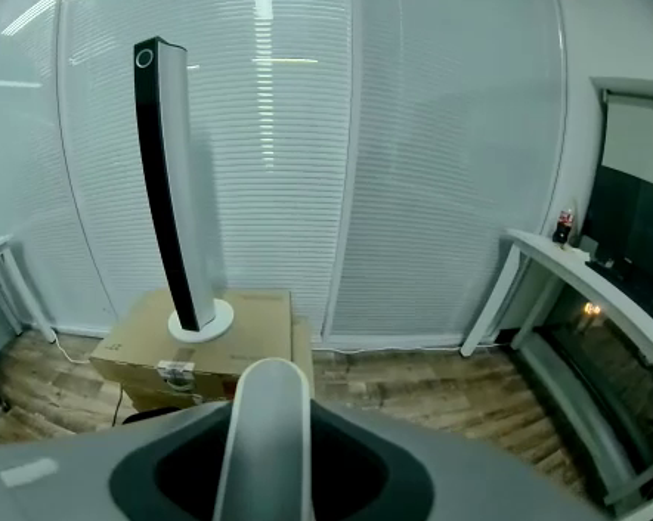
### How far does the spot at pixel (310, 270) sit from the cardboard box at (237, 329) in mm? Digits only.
400

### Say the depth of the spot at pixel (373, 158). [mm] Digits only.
806

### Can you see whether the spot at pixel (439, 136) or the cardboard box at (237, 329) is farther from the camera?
spot at pixel (439, 136)

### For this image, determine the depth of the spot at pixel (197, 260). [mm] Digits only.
576

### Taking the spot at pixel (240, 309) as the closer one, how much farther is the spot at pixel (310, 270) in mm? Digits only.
164

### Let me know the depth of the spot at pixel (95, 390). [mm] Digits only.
589

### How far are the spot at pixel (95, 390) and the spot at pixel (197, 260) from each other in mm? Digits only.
940

